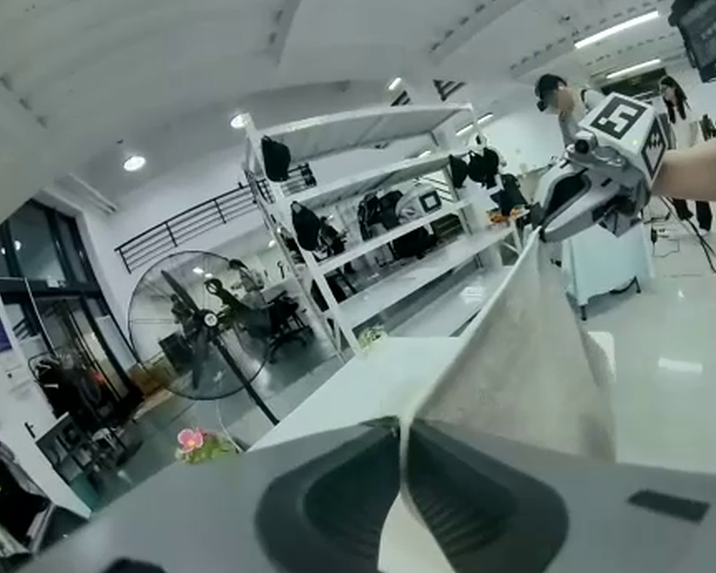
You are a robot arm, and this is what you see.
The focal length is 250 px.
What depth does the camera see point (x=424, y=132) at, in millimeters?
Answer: 2390
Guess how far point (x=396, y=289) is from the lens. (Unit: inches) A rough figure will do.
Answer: 68
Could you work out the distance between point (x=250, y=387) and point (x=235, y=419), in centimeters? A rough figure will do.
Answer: 71
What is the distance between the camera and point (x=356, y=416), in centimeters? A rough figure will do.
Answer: 51
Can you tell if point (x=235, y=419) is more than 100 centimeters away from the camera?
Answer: Yes.
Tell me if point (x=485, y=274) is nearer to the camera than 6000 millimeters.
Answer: Yes.
